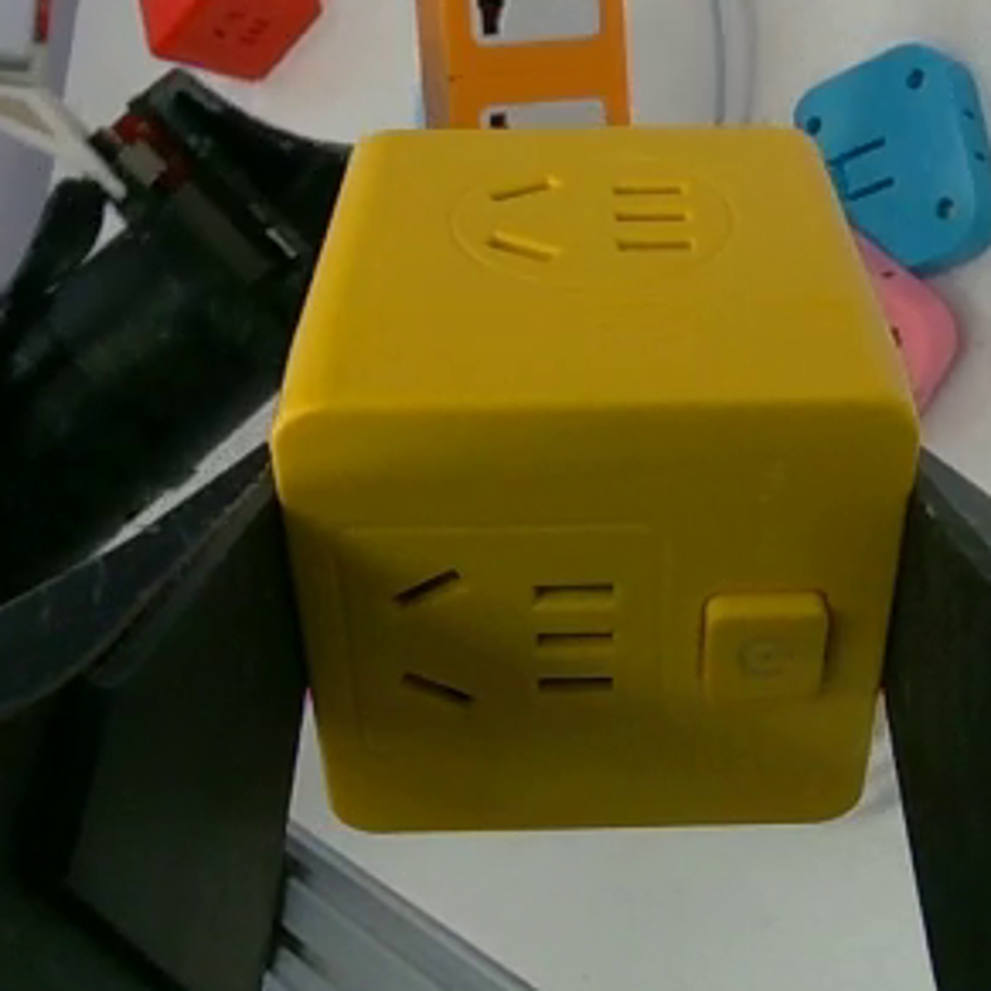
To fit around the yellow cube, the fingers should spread 5.6 cm.
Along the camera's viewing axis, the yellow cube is 11.5 cm out.
